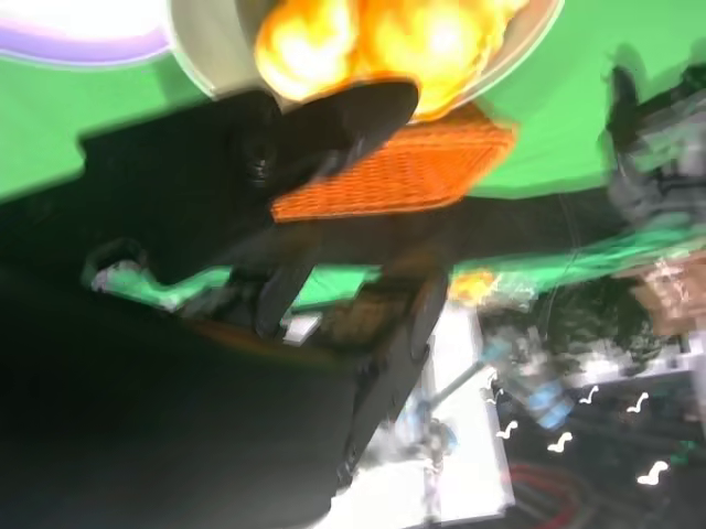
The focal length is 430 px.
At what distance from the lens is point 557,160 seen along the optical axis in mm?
656

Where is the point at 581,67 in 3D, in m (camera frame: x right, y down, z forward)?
(0.225, -0.198, 0.428)

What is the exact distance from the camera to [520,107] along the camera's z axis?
0.490 m

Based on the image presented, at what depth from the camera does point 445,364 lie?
1.991 m

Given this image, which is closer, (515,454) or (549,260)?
(549,260)

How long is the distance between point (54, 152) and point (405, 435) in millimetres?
1679

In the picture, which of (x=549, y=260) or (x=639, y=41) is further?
(x=549, y=260)

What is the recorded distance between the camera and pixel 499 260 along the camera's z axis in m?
1.036

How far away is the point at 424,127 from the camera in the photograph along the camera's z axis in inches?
14.41

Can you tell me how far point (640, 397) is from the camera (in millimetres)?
5216

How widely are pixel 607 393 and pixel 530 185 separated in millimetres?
5786

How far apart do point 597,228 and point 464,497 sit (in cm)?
146.4

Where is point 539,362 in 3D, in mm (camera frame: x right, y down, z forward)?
(529, 289, 1246)

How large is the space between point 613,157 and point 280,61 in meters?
0.210

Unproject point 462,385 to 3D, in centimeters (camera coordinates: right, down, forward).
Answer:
(41.5, 48.7, 170.8)

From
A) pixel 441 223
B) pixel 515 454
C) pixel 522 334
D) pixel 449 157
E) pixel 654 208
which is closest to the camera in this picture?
pixel 654 208

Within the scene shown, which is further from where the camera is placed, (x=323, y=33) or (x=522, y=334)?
(x=522, y=334)

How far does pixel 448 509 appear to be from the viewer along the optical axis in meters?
1.939

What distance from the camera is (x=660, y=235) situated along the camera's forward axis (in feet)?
3.599

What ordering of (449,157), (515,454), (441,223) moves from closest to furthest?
(449,157)
(441,223)
(515,454)

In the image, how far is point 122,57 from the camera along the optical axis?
1.021ft

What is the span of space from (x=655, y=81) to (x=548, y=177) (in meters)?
0.262

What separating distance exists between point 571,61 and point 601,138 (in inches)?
9.14
